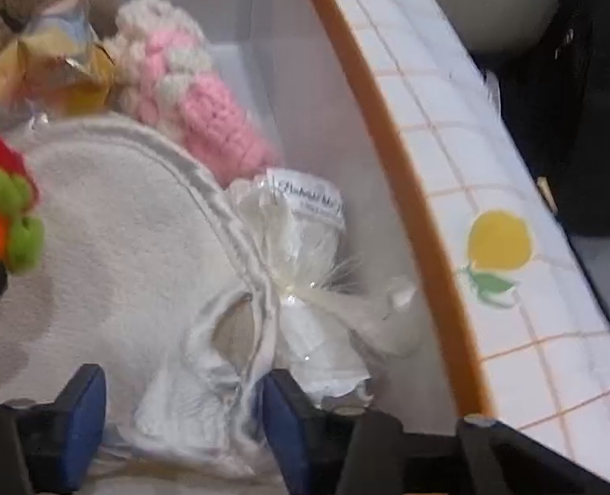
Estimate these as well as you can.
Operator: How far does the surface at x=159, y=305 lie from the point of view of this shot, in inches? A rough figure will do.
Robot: 6 inches
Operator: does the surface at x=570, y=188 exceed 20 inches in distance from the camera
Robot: yes
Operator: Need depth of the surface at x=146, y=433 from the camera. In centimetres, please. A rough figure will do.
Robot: 13 centimetres
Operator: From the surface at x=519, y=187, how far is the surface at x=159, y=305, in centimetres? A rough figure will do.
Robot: 28 centimetres
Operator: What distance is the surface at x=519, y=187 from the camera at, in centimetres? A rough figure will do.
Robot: 36 centimetres
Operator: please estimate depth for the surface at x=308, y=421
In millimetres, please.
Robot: 100 millimetres
